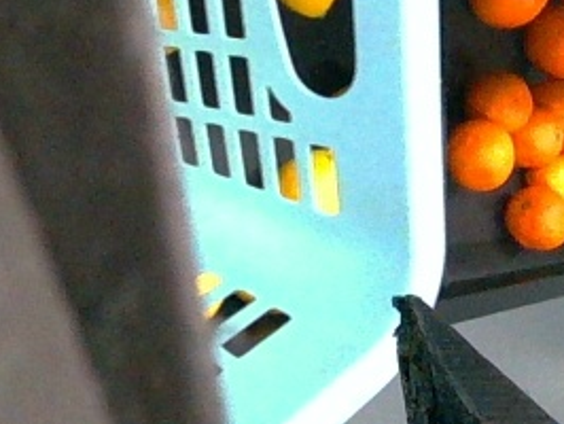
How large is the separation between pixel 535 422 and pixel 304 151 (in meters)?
0.20

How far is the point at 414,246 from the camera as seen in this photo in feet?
0.87

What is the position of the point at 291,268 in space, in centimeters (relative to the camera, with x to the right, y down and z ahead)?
(0.3, 1.8, 28.9)

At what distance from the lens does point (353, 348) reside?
0.26 metres

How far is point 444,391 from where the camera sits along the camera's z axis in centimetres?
8.9

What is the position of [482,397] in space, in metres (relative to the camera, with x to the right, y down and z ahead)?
(0.019, 0.018, 0.084)

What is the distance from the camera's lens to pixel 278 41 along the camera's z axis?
0.885 feet

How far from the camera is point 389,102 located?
0.821 feet

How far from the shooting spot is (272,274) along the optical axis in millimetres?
291

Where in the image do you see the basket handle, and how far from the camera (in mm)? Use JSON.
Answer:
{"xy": [408, 11], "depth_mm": 237}

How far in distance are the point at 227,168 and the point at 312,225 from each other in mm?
44

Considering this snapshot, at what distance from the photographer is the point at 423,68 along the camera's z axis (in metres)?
0.25

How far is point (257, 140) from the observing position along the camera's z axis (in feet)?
1.04
